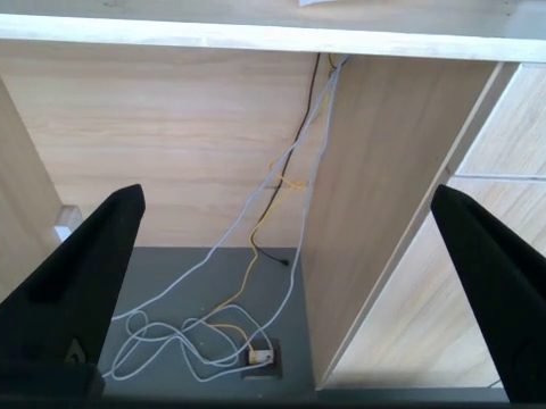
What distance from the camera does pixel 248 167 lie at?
3.579 feet

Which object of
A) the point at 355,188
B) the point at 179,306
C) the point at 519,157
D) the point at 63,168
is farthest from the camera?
the point at 179,306

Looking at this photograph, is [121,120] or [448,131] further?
[121,120]

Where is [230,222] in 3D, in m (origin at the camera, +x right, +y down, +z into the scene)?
(-0.138, 0.063, 1.255)

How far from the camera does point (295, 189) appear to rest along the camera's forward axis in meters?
1.156

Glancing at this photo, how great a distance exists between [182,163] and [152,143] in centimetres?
9.7

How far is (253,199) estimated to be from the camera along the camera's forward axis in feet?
3.882

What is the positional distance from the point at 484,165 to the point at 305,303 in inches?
35.07

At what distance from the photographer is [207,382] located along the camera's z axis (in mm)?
1072

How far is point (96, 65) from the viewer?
2.826 ft

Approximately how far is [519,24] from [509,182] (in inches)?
7.28

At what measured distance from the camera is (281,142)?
3.388 ft

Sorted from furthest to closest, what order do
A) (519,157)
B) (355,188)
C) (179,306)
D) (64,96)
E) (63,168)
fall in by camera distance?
(179,306) > (63,168) > (64,96) > (355,188) > (519,157)

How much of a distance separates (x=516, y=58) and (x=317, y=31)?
175 millimetres

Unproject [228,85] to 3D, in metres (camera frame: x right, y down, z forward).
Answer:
(-0.105, -0.277, 0.909)

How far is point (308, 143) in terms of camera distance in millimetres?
1026

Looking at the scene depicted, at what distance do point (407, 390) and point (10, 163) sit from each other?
115.2 cm

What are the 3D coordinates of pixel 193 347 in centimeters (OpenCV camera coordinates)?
(-23.3, 42.6, 112.3)

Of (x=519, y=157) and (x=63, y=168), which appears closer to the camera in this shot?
(x=519, y=157)

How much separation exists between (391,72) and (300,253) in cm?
80.6

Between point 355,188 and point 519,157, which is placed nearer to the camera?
point 519,157

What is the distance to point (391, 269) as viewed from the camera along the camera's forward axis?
23.37 inches

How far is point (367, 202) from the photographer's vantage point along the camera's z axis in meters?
0.694
